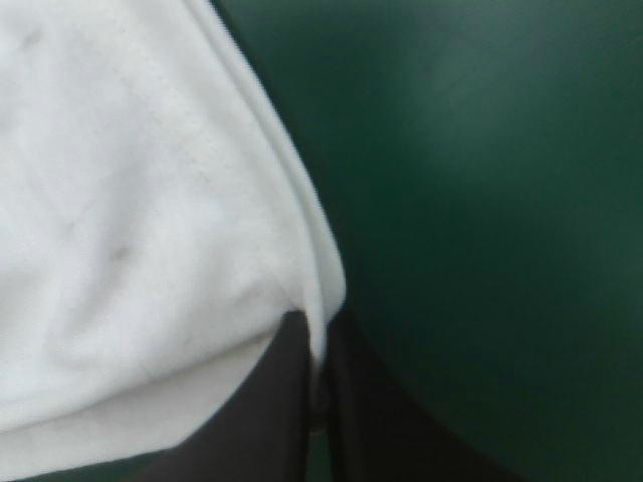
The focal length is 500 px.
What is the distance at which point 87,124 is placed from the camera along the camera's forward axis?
0.11 m

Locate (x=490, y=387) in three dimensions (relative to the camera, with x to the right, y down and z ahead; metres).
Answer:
(0.042, 0.042, 0.122)

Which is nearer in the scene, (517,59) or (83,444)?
(517,59)

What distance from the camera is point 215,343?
0.12 metres

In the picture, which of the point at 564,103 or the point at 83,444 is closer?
the point at 564,103

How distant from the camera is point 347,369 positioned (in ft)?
0.29

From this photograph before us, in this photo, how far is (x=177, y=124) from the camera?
0.348 ft

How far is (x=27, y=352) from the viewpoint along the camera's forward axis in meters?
0.13

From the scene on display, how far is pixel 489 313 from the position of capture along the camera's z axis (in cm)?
11.4

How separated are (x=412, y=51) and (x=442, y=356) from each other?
71 millimetres

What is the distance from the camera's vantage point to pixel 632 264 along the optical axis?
0.354 ft

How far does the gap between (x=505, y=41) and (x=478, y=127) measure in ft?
0.05

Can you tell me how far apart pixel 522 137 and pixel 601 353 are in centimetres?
5.6

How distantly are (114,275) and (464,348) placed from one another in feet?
0.28

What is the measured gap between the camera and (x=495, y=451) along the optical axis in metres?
0.13

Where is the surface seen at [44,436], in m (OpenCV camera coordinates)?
(-0.074, 0.060, 0.136)
